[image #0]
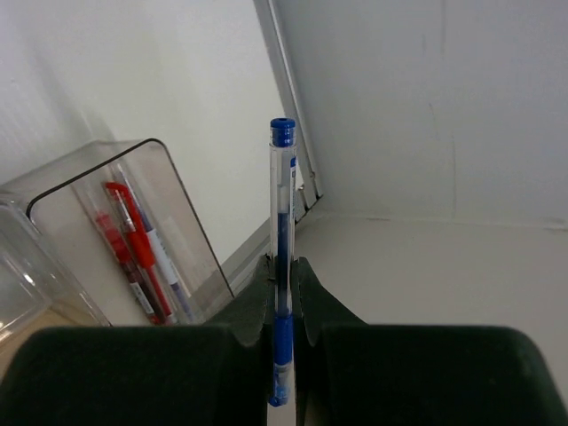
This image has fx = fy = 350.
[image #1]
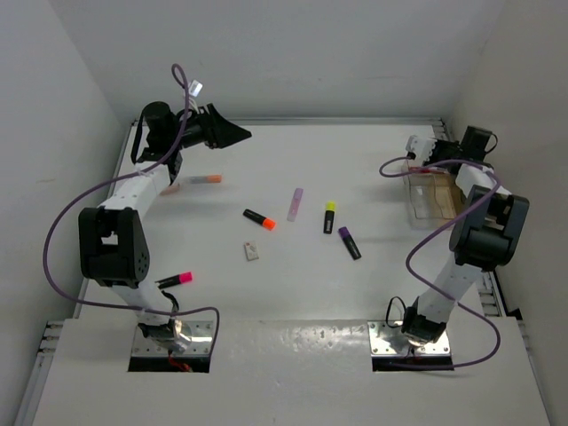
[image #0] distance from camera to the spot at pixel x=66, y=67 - 0.205 m
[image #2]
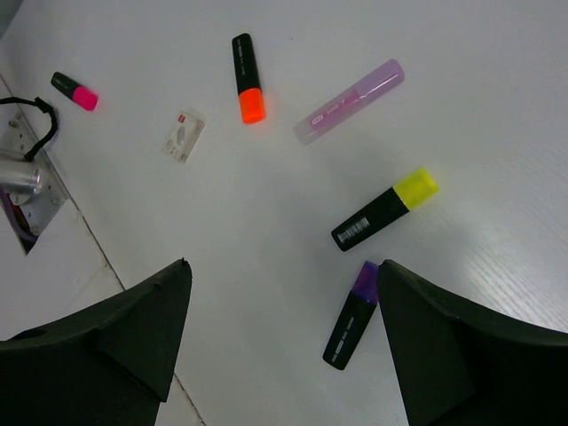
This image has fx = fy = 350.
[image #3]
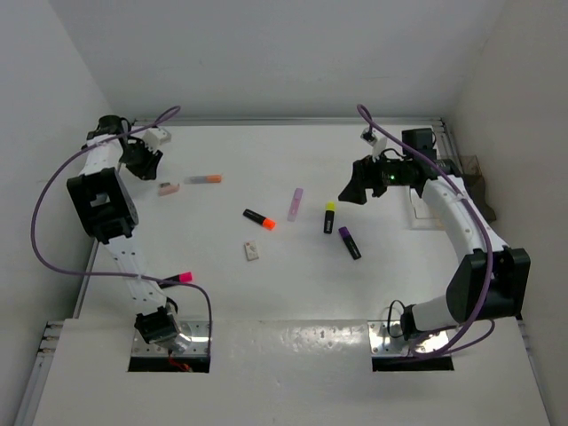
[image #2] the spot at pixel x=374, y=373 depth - 0.324 m
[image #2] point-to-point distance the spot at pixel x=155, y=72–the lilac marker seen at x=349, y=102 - 0.277 m
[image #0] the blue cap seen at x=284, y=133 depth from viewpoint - 0.111 m
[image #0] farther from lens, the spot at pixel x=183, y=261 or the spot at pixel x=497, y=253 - the spot at pixel x=497, y=253
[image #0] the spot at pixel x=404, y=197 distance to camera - 0.438 m
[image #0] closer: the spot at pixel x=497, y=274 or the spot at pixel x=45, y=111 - the spot at pixel x=45, y=111
